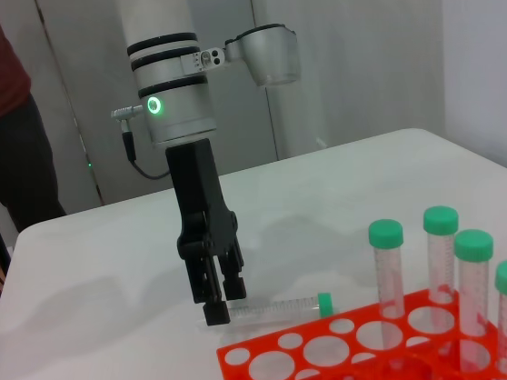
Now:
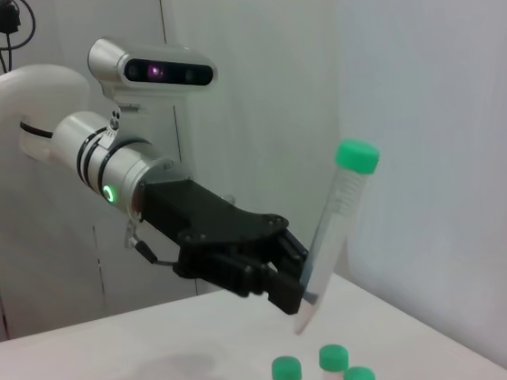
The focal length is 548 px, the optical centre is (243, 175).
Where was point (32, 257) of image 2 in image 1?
[116, 131]
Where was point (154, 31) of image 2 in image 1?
out of view
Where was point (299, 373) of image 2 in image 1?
[400, 236]
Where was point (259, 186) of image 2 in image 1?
[341, 44]
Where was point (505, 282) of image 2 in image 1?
out of view
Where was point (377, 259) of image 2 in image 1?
[479, 115]
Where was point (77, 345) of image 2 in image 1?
[166, 211]
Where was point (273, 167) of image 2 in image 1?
[358, 21]
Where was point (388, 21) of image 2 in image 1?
out of view
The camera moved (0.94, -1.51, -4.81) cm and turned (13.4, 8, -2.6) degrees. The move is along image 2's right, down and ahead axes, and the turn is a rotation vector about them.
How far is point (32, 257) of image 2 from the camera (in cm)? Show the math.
In image 1: (116, 131)
Lens distortion: small
Without the rotation = (116, 131) rotated by (-13.4, -8, 2.6) degrees = (30, 253)
Shift in y = 253 − 257 = -4 px, too small to triangulate
Estimated depth ≈ 154.3 cm
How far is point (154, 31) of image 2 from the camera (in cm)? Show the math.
In image 1: out of view, so can't triangulate
Estimated depth ≈ 153.2 cm
